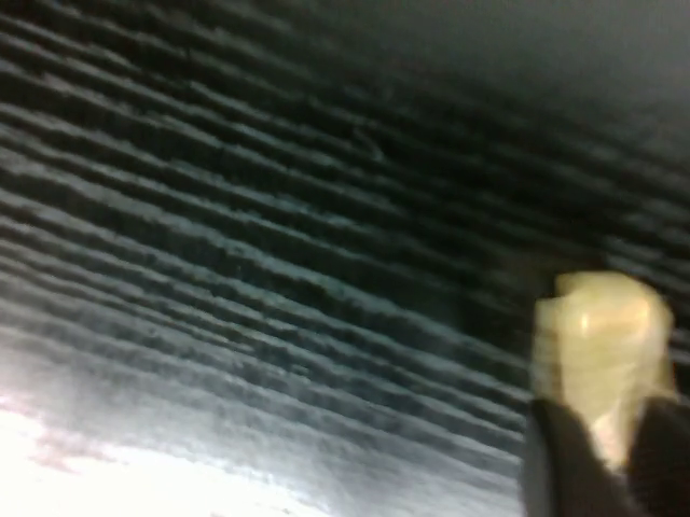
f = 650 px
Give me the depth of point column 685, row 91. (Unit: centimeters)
Somewhere near 12.4 centimeters.

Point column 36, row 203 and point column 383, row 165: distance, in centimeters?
Looks like 6.7 centimeters.

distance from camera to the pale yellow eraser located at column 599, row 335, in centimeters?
Estimated at 12.6 centimeters.

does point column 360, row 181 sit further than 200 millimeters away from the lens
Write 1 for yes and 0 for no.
0

